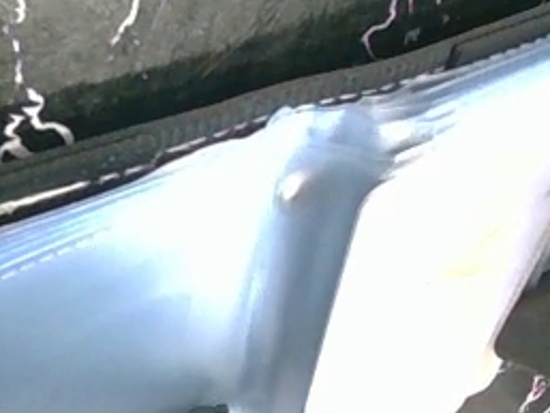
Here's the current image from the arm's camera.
quick check: pixel (491,3) or pixel (200,223) closer to cam? Tell me briefly. Answer: From the camera's viewpoint, the closer of pixel (491,3) and pixel (200,223) is pixel (200,223).
Estimate depth: pixel (330,262). Tell me briefly. Answer: Measured from the camera, pixel (330,262) is 0.128 m away.
Using depth, how far is pixel (330,262) from pixel (544,54)? Tell me briefly. Answer: Measured in 3D, the distance from pixel (330,262) to pixel (544,54) is 0.044 m.
Estimate the distance that separates pixel (148,326) and pixel (283,65). Tell me briefly. Answer: The distance separating pixel (148,326) and pixel (283,65) is roughly 0.038 m.
Which one's nearer, pixel (69,242) or pixel (544,54)? Tell me briefly. Answer: In the comparison between pixel (69,242) and pixel (544,54), the closer to the camera is pixel (69,242).
I need to know if pixel (283,65) is closer than 0.3 m to the camera. Answer: yes
What is the depth value of pixel (148,326)? Tell me briefly. Answer: Along the camera's viewing axis, pixel (148,326) is 0.120 m out.
Distance, pixel (69,242) to pixel (491,3)? Tell me briefly. Answer: The actual distance between pixel (69,242) and pixel (491,3) is close to 0.072 m.
